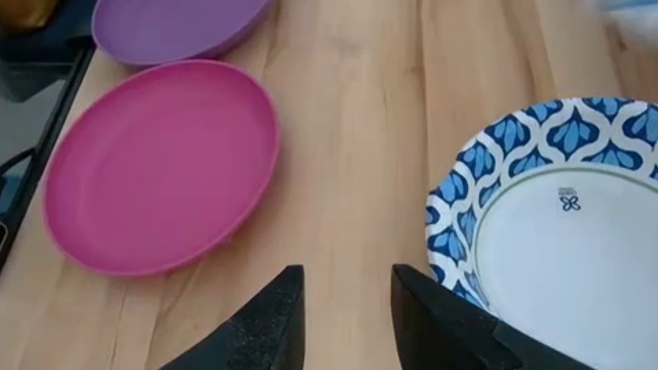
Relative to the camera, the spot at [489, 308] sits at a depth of 252 millimeters.
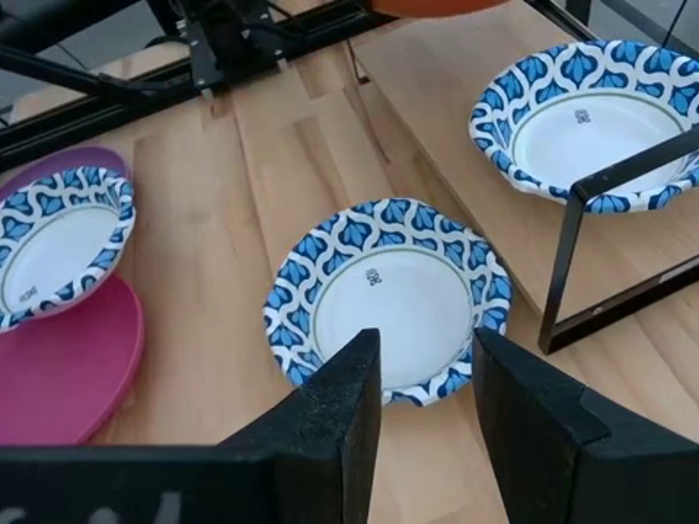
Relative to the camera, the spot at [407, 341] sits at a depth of 370 millimeters.
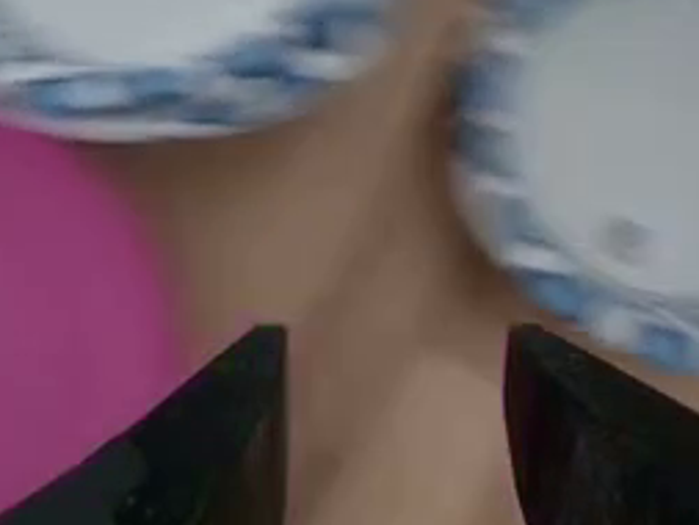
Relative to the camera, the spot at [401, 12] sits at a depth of 308 millimeters.
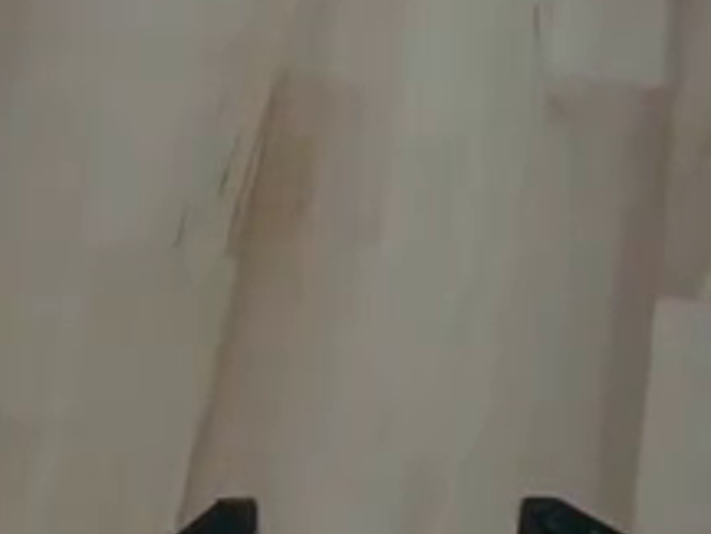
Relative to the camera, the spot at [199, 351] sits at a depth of 345 millimeters.
